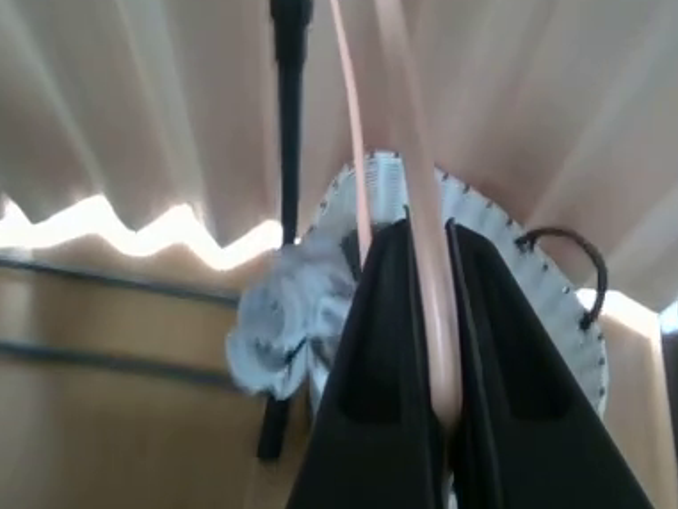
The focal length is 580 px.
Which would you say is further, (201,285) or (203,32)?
(201,285)

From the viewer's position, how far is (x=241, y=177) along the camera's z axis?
3.366 feet

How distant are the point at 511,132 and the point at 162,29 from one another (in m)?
0.511

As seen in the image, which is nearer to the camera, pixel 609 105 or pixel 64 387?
pixel 609 105

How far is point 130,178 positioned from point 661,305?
3.335 ft

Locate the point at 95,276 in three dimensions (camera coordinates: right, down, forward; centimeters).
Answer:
(-44.2, 4.1, 109.1)

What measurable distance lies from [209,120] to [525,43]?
18.71 inches

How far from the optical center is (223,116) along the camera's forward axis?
888 mm

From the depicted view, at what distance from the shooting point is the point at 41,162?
3.285 feet

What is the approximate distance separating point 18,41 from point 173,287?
1.547ft

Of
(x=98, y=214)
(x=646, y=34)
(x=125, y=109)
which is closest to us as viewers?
(x=646, y=34)

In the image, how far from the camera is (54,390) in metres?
1.002

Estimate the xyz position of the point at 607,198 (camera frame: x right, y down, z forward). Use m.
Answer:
(0.431, -0.090, 0.896)

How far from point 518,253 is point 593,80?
247mm

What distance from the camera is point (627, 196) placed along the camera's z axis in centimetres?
87.8

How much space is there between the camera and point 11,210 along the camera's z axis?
113.1cm

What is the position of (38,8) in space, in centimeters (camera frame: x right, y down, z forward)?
(-35.2, -29.0, 71.1)

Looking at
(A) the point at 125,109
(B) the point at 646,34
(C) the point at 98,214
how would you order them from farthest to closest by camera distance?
(C) the point at 98,214, (A) the point at 125,109, (B) the point at 646,34

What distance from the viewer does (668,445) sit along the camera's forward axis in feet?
3.316

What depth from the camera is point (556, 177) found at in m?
0.886

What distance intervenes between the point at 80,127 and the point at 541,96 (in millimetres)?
682

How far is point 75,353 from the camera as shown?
3.373ft

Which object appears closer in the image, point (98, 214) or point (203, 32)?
point (203, 32)
